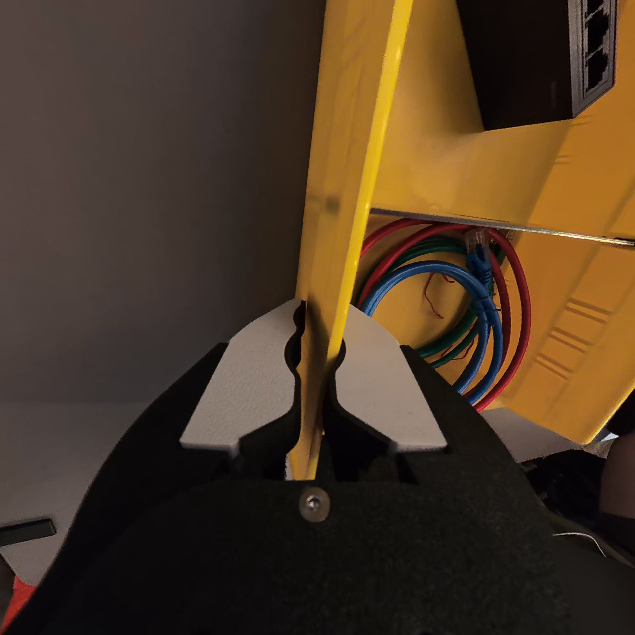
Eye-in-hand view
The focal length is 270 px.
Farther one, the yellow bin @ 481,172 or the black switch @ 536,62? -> The yellow bin.
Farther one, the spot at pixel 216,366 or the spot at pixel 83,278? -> The spot at pixel 83,278.
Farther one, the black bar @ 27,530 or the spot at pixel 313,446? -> The black bar @ 27,530.
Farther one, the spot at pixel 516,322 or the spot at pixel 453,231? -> The spot at pixel 516,322.
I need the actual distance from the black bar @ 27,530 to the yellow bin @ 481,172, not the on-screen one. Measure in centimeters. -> ~42.9 cm.
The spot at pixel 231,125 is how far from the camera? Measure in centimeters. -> ~13.5 cm.
